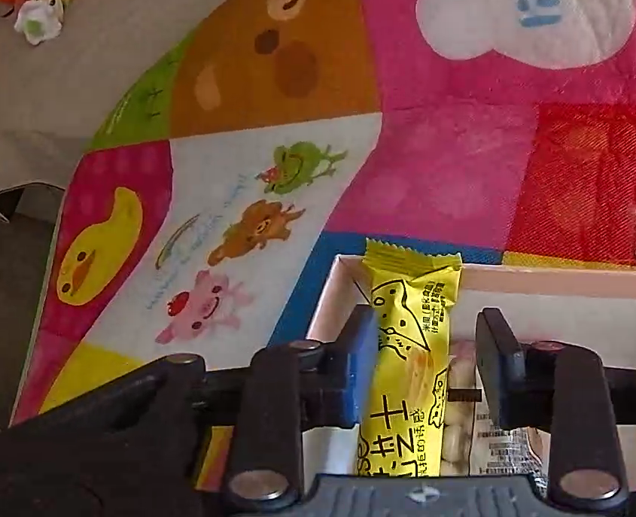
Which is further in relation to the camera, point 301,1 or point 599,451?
point 301,1

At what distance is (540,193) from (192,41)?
322mm

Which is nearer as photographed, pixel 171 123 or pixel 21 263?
pixel 171 123

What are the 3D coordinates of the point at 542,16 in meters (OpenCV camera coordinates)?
(0.114, -0.125, 0.255)

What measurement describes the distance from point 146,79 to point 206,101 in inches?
4.77

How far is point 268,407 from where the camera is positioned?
7.9 cm

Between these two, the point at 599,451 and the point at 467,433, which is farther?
the point at 467,433

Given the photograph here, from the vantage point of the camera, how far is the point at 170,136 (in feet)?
1.467

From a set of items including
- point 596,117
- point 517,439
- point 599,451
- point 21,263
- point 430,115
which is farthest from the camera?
point 21,263

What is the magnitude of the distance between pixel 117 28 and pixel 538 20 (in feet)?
2.611

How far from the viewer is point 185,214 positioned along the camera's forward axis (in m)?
0.431

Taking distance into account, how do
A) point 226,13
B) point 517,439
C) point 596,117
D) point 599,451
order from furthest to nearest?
point 226,13, point 596,117, point 517,439, point 599,451

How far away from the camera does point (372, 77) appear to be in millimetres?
329

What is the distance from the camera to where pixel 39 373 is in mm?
422

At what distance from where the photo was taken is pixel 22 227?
134.1cm

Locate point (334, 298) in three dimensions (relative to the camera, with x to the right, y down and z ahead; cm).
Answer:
(0.6, 1.4, 19.4)

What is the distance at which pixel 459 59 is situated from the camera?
295mm

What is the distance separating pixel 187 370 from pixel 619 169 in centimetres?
23.3

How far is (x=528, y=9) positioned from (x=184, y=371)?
258 mm

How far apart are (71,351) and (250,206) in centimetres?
19.3

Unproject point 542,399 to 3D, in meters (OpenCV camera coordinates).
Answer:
(0.039, 0.027, 0.094)

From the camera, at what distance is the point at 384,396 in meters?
0.170

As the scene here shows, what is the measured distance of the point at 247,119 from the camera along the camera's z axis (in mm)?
391
